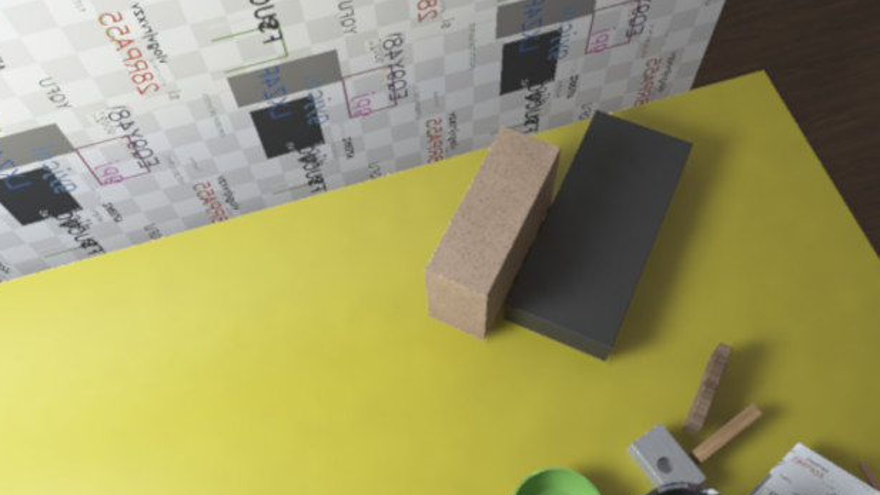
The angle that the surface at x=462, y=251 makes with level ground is 0 deg.
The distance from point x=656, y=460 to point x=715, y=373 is 0.101 m.
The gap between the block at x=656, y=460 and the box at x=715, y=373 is 0.020 m.
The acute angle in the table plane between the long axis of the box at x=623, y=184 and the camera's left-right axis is 65 deg.
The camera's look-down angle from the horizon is 63 deg.
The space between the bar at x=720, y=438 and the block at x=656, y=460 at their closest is 0.007 m.
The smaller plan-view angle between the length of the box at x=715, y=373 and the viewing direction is 30 deg.
